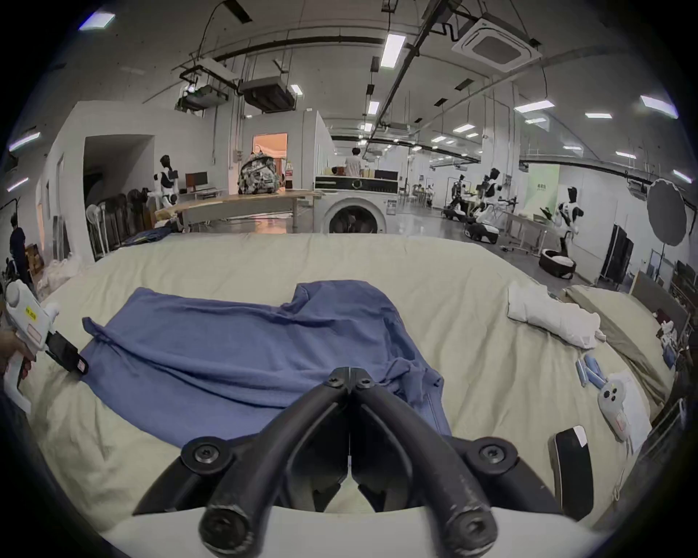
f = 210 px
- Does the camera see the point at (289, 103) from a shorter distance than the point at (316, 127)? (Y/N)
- Y.
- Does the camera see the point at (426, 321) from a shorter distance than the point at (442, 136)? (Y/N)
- Y.
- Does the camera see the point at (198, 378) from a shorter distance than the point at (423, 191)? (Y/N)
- Y.
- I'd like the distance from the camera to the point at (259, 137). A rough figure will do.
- 5.1 meters.
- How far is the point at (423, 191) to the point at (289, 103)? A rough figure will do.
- 5.4 meters.
